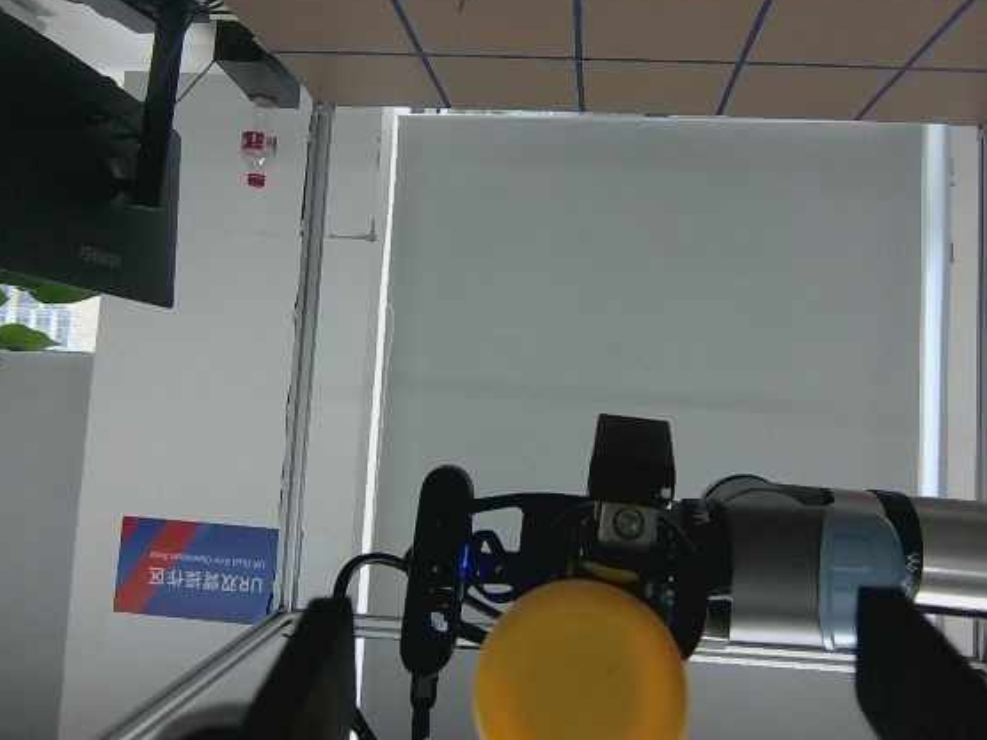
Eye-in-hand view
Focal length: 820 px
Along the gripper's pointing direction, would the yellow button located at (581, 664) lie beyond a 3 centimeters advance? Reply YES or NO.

NO

